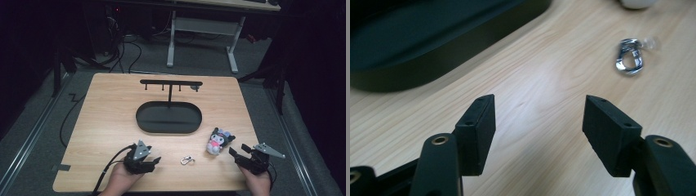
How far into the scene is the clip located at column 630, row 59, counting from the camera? Roughly 18.5 cm from the viewpoint.
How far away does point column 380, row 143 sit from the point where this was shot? 13.5 cm or so.
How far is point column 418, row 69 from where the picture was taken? I'd say 15.2 cm.
